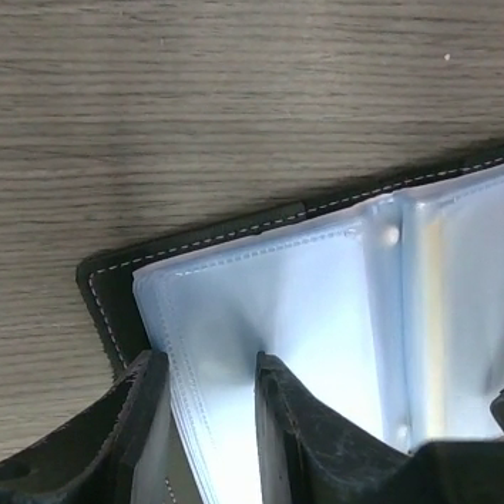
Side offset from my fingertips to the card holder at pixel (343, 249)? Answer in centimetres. right by 3.3
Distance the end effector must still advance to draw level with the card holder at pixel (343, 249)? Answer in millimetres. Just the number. 16
